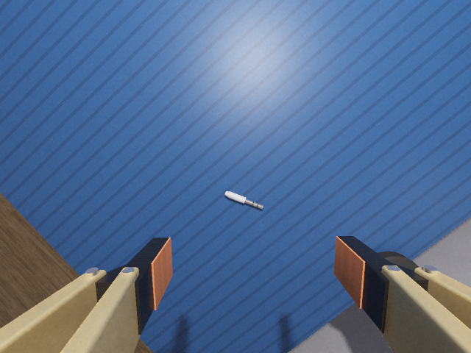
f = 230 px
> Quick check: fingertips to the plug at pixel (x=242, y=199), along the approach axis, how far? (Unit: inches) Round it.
8in
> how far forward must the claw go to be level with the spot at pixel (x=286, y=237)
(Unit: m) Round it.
0.21m
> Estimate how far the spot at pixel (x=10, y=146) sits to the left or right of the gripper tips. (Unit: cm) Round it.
Left 36cm
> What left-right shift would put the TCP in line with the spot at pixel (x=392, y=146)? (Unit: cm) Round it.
Right 22cm
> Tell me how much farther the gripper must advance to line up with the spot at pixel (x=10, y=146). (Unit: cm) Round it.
23cm
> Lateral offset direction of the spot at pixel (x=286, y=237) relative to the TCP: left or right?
Right
